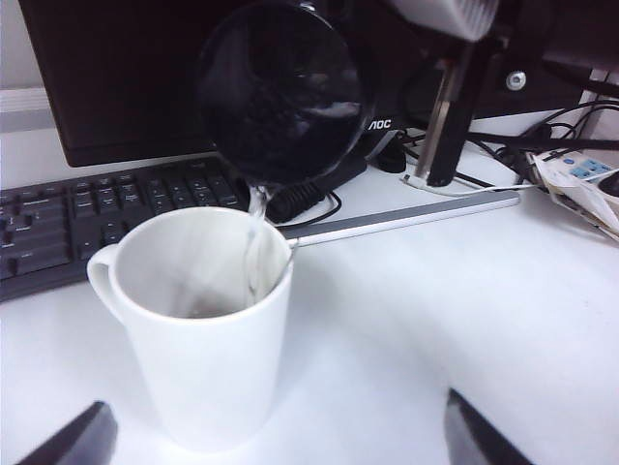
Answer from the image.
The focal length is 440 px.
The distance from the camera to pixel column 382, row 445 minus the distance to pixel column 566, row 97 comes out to -0.236 m.
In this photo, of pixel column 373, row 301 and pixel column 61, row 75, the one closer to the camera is pixel column 61, row 75.
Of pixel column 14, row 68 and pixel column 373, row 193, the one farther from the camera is pixel column 373, row 193.
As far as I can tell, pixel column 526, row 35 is 0.156 m from the camera.
